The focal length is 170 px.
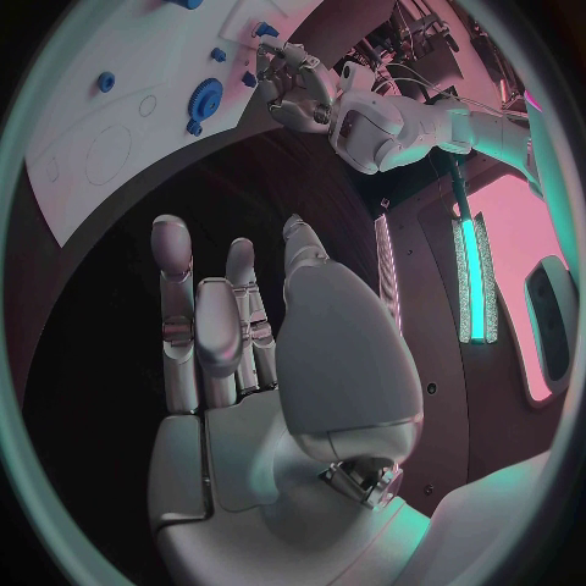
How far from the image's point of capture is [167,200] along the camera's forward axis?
10.11 inches

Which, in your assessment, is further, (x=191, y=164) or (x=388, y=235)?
(x=388, y=235)

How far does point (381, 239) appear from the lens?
215.6 cm

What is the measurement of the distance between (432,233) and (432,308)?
33.72 inches

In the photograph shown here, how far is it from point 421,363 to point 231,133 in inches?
63.50

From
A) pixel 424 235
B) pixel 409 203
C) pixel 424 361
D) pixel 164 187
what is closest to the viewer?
pixel 164 187

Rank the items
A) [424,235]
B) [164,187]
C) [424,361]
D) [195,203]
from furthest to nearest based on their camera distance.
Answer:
[424,235] > [424,361] > [195,203] > [164,187]

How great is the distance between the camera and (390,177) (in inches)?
84.49

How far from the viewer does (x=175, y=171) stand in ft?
0.840

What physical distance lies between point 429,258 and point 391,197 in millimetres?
1315

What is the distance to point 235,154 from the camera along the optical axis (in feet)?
1.372

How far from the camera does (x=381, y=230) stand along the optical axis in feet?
7.414

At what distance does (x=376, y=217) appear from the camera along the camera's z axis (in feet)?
8.045

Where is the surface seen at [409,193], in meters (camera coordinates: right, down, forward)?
(2.004, -1.316, 2.086)

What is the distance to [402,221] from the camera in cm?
199.2

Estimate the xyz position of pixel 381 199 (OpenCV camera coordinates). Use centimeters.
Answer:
(155.8, -125.0, 231.9)

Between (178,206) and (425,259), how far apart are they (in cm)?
208.0

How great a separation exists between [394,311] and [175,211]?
176.1 centimetres

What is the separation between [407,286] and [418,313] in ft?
1.041

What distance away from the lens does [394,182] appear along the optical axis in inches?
84.24

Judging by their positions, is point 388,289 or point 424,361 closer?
point 424,361

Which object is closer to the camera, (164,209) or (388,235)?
(164,209)

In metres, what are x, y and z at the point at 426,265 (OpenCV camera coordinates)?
(1.473, -0.233, 1.372)
